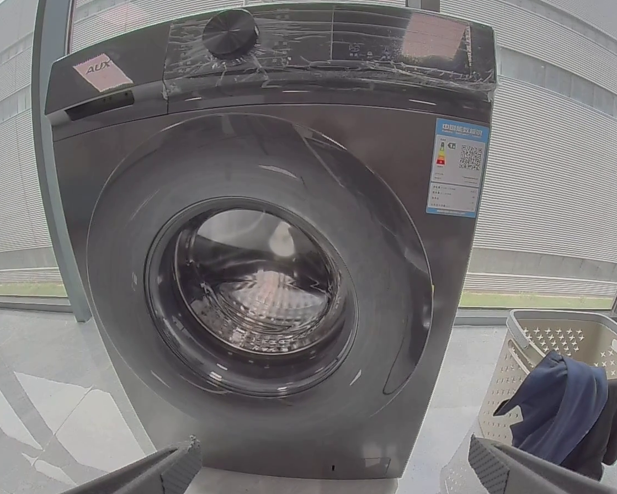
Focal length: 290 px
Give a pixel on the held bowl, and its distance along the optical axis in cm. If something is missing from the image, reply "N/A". N/A
Need depth of the washing machine near (274, 153) from the camera. If something is missing from the image, reply "N/A". 28.5 centimeters
Which sits further from the lens, pixel (175, 328) or the laundry basket? If something is missing from the image, reply "N/A". The laundry basket
Where in the image can you see a blue garment? If something is missing from the image, reply "N/A". (560, 407)
